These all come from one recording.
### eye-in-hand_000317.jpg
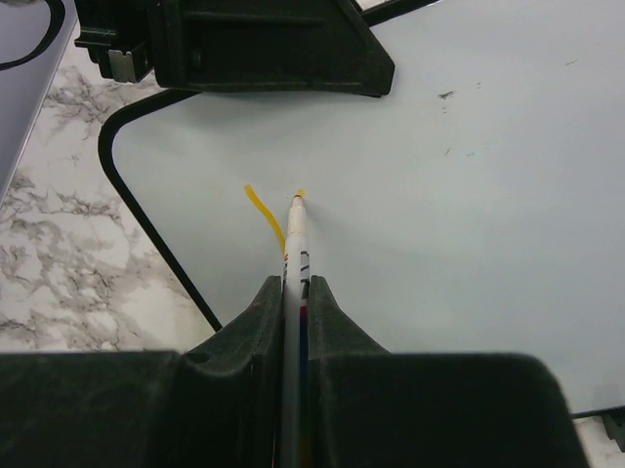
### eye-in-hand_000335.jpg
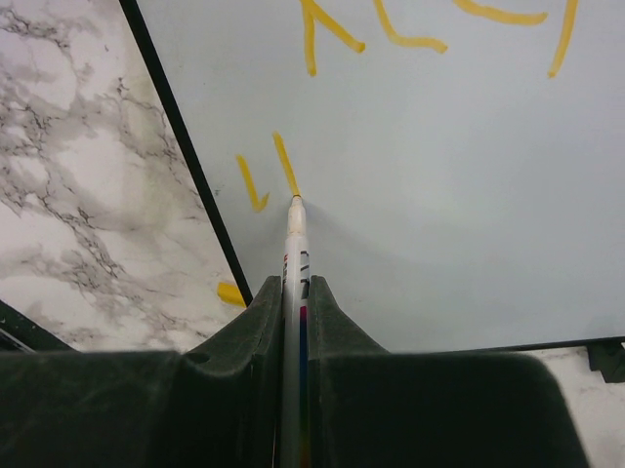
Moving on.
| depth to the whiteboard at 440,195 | 0.182 metres |
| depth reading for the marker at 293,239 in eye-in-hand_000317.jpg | 0.158 metres |
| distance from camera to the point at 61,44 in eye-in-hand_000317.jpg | 0.517 metres |
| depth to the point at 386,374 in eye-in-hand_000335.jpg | 0.037 metres |
